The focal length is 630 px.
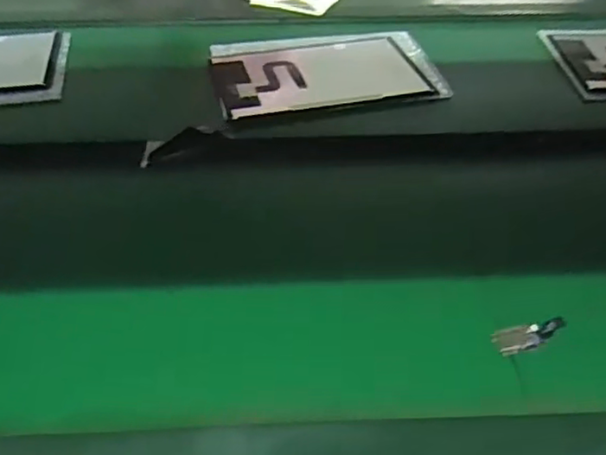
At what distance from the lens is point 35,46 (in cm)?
82.7

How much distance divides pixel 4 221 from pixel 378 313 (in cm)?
50.6

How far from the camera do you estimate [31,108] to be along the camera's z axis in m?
0.749

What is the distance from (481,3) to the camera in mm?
958

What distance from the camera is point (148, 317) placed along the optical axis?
2.037ft

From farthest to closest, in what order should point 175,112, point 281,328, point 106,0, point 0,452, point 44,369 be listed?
point 106,0
point 175,112
point 281,328
point 44,369
point 0,452

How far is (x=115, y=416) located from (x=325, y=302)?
9.10 inches

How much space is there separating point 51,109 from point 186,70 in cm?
16.9

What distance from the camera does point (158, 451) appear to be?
401 mm

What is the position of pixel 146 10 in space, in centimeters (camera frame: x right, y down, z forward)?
(-32.0, -44.3, 128.2)

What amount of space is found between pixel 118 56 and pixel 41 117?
13.5 centimetres

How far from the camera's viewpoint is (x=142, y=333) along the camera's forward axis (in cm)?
61.6

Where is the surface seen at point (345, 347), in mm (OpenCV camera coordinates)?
(42, 120, 630)

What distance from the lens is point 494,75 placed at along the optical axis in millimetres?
793

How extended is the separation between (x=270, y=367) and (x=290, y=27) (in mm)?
478

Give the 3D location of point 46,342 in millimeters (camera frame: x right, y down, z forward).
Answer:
(-239, 107, 584)

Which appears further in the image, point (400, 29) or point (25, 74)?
point (400, 29)

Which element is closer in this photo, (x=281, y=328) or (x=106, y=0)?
(x=281, y=328)

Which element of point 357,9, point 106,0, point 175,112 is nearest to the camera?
point 175,112

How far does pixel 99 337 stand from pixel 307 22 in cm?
52.4

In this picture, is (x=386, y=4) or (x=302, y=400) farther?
(x=386, y=4)

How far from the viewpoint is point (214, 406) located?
619 millimetres

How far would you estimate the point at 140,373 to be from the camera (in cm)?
60.8
